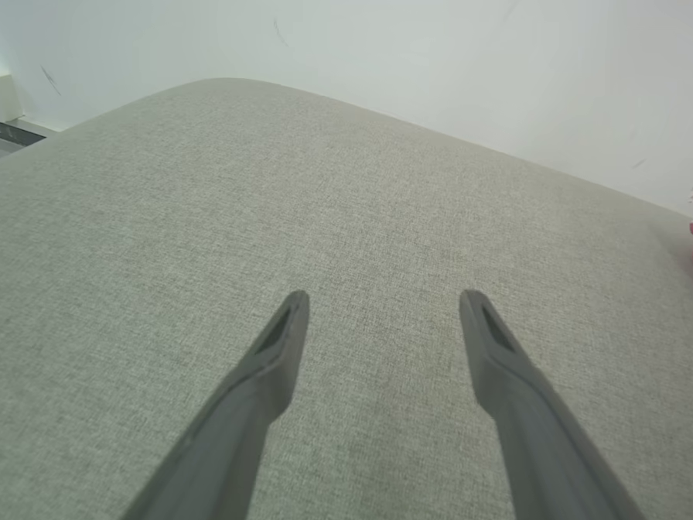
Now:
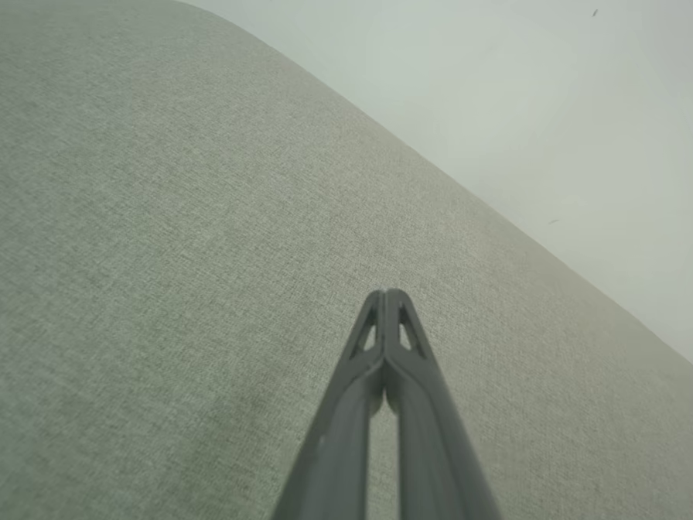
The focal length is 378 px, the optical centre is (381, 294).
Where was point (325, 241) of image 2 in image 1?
[388, 261]
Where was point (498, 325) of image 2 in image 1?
[606, 301]
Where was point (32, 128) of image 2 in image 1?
[103, 234]
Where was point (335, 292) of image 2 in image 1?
[410, 312]
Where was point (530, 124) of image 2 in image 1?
[581, 70]
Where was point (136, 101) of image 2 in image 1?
[185, 181]
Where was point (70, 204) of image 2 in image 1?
[146, 293]
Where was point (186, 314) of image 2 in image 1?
hidden
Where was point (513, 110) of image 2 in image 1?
[558, 61]
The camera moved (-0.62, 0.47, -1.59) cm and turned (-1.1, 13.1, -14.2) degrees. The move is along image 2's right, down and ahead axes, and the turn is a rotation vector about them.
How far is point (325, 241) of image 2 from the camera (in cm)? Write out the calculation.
In image 1: (388, 261)
Lens distortion: small
With the camera's turn undone = (388, 261) rotated by (1.1, -13.1, 14.2) degrees = (310, 245)
Parallax in x = 310 − 325 = -15 px
Pixels from centre = 310 − 381 = -71 px
Depth = (focal length × move right − pixels from centre × move ahead) / parallax = (378 × (-0.62) − (-71) × (-1.59)) / (-15) = (-234.36 − 112.89) / (-15) = -347.25 / (-15) = 23.1 cm
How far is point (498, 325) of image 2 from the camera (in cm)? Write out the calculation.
In image 1: (606, 301)
Lens distortion: small
With the camera's turn undone = (606, 301) rotated by (1.1, -13.1, 14.2) degrees = (495, 333)
Parallax in y = 333 − 325 = 8 px, too small to triangulate
Estimated depth ≈ 27.4 cm
